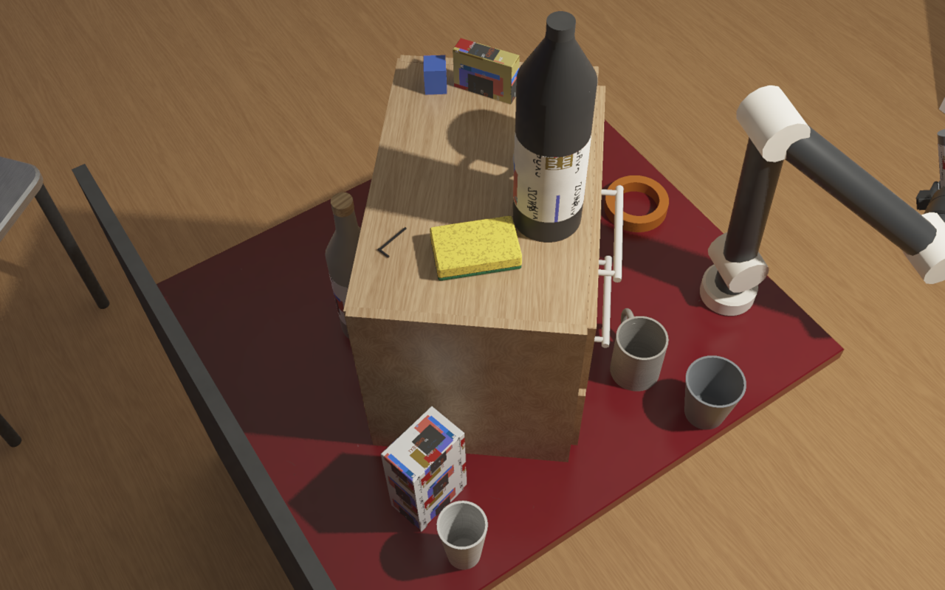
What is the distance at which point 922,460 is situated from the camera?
2097 mm

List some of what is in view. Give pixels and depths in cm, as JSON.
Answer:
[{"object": "block", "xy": [435, 74], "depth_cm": 136.0}, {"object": "cup", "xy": [462, 532], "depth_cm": 135.8}]

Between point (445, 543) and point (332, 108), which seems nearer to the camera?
point (445, 543)

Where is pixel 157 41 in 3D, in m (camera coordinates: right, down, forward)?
(-0.923, -0.743, 2.897)

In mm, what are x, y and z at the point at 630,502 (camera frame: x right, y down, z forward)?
(327, 431, 2052)

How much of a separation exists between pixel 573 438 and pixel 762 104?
527 millimetres

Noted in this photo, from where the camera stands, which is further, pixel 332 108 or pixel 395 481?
pixel 332 108

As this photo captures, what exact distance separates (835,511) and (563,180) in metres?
1.241

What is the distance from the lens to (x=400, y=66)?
1.426m

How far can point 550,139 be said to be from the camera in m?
1.087

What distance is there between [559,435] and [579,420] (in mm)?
35

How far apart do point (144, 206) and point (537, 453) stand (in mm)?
1520

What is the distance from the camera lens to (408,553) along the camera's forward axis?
4.473 feet

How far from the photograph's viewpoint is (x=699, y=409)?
141.1 centimetres

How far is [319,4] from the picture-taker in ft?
9.788

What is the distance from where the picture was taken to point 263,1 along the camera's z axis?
2993mm

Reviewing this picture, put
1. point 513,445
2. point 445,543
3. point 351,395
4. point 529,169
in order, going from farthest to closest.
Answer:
point 351,395, point 513,445, point 445,543, point 529,169

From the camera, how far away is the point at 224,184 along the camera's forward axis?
2.573 meters
